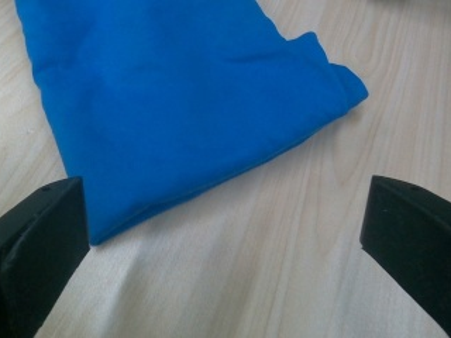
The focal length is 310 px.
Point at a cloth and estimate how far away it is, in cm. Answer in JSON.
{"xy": [176, 99], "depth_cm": 15.8}
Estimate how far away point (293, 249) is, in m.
0.14
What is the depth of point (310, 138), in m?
0.17
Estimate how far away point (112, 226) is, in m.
0.13
